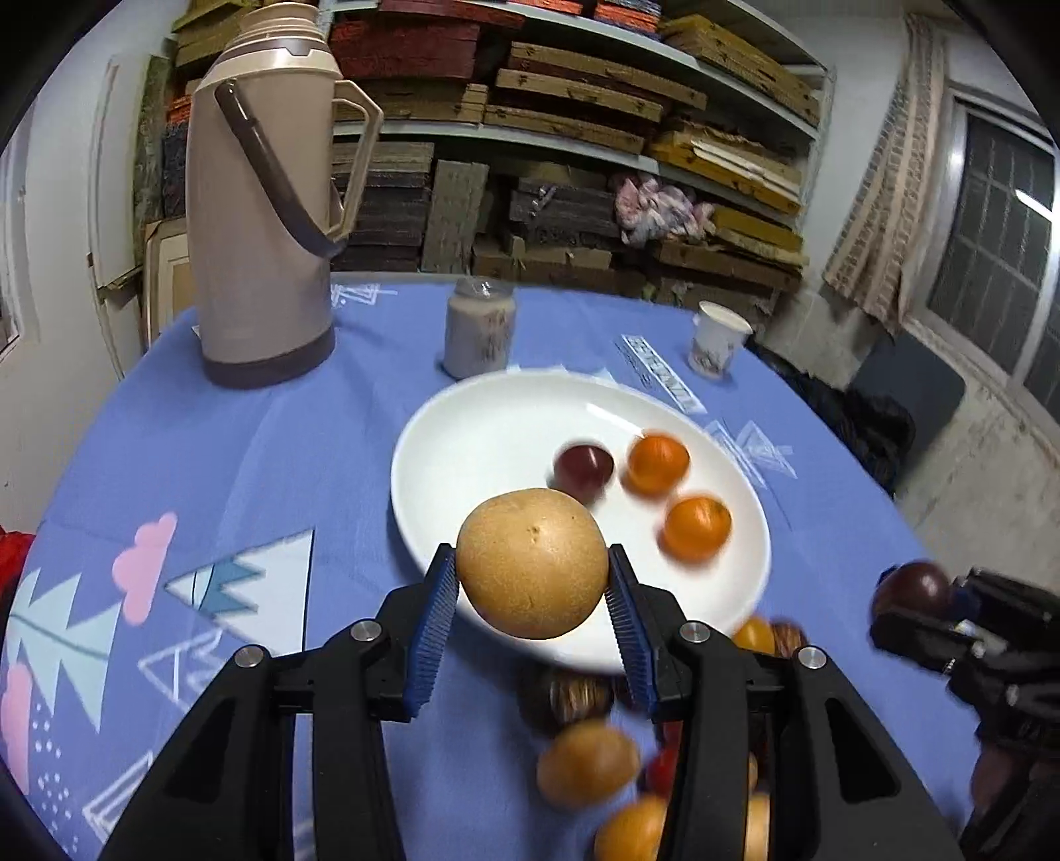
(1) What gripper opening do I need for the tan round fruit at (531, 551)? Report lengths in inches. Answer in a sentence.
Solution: The tan round fruit at (531, 551) is roughly 1.6 in across.
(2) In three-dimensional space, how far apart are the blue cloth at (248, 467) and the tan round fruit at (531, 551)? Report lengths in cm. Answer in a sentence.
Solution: distance from the blue cloth at (248, 467) to the tan round fruit at (531, 551) is roughly 25.9 cm
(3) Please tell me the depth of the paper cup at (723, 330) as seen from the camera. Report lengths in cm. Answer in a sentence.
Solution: From the lens, the paper cup at (723, 330) is about 45.1 cm away.
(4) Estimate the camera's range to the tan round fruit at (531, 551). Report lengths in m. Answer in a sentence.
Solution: Measured from the camera, the tan round fruit at (531, 551) is 0.102 m away.
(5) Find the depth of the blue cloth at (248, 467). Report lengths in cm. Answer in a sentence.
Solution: The blue cloth at (248, 467) appears at a camera distance of 25.2 cm.
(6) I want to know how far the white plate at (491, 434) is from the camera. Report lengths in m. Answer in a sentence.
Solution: Relative to the camera, the white plate at (491, 434) sits at a depth of 0.311 m.
